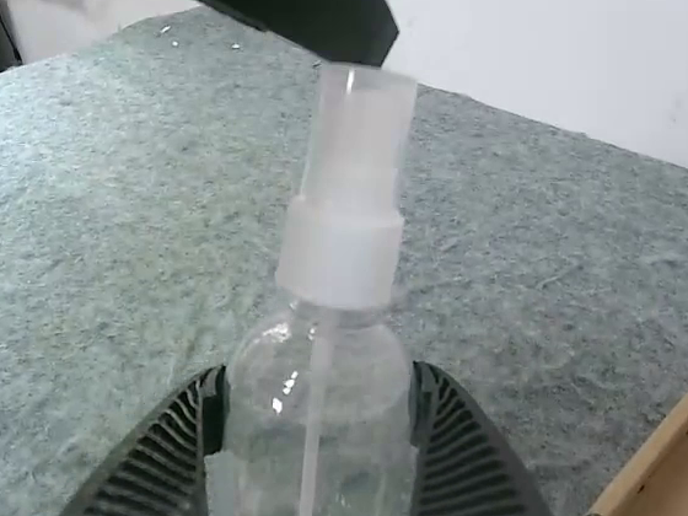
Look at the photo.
**Question:** How much distance separates the camera from the spot at [457, 259]?
**Answer:** That's 0.307 m.

**Question:** Tell me if the spot at [87, 176] is beyond 0.77 m from the camera.
**Answer:** no

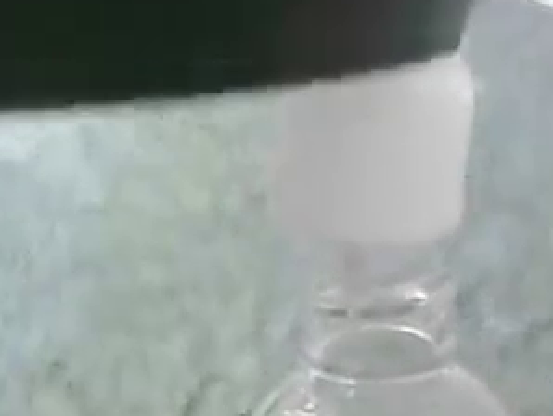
**Question:** How much distance separates the camera from the spot at [223, 312]?
**Answer:** That's 0.284 m.

**Question:** Tell me if the spot at [167, 350] is beyond 0.4 m from the camera.
**Answer:** no

